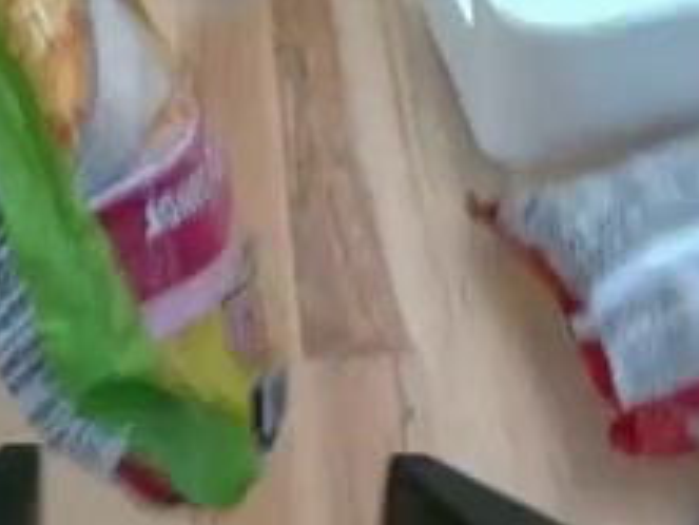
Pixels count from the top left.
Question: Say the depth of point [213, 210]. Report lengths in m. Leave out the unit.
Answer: 0.146

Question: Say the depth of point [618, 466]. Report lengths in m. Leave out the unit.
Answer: 0.364

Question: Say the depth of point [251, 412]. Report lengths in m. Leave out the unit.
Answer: 0.146

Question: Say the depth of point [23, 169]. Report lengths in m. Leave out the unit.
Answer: 0.136

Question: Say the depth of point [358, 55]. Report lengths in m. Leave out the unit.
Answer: 0.481

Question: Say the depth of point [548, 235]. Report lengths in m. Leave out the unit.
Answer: 0.382

